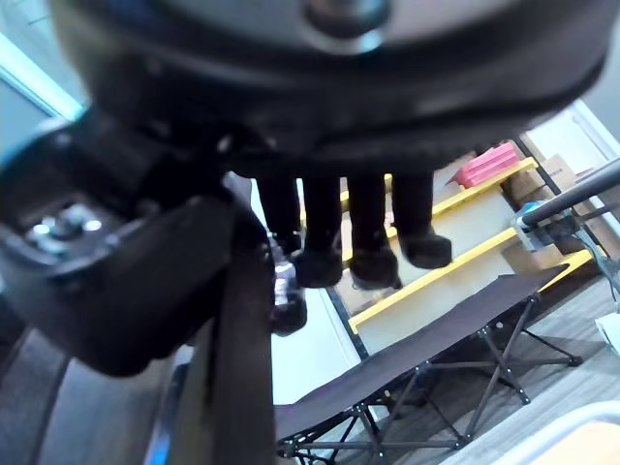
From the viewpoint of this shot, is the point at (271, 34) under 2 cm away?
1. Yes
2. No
2
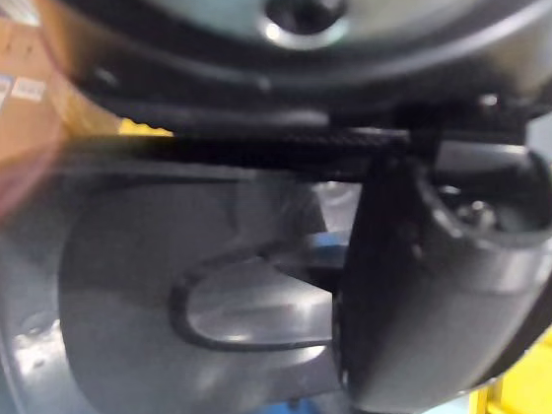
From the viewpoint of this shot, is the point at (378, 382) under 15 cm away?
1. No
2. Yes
2
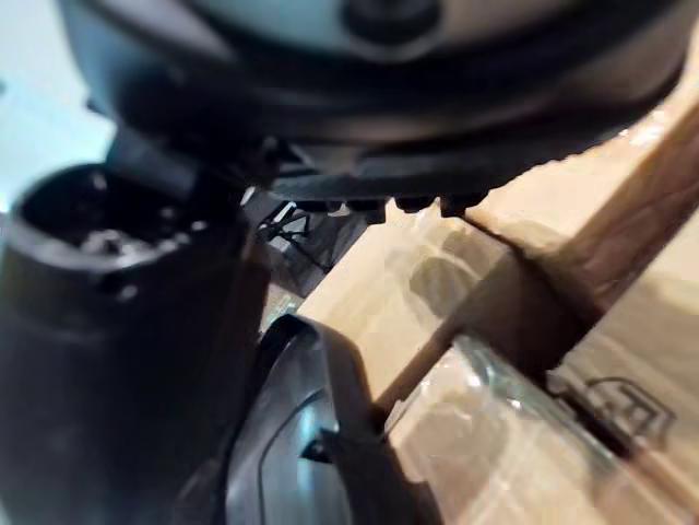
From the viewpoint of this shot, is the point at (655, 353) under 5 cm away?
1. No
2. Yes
1
